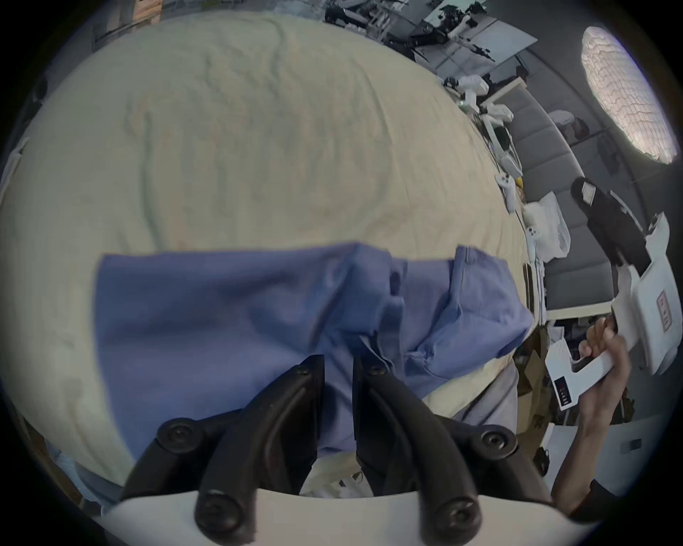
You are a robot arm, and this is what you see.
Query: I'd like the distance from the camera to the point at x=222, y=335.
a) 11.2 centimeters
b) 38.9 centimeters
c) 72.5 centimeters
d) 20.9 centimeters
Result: a)
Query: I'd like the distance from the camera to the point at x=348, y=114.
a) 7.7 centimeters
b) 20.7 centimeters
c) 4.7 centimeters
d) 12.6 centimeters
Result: b)
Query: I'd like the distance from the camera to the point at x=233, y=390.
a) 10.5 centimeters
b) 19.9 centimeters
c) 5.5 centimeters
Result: a)
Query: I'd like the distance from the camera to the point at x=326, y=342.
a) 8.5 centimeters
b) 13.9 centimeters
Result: b)
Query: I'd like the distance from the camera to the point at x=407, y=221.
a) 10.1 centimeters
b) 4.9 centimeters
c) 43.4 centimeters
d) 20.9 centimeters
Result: d)
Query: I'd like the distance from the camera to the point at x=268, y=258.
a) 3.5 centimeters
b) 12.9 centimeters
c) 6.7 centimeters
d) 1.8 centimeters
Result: b)
